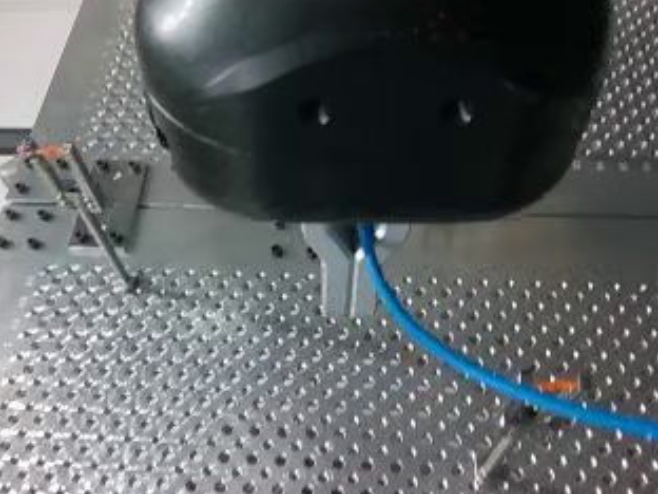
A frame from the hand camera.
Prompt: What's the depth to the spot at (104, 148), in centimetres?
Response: The depth is 60.9 cm.

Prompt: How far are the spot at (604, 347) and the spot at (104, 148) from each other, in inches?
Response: I get 18.4 in.

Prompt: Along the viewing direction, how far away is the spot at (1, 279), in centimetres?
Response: The camera is 53.1 cm from the spot at (1, 279).

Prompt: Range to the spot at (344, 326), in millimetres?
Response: 500 mm.

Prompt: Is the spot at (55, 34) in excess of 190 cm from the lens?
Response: No.

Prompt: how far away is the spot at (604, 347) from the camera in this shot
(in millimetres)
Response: Estimated at 486 mm.

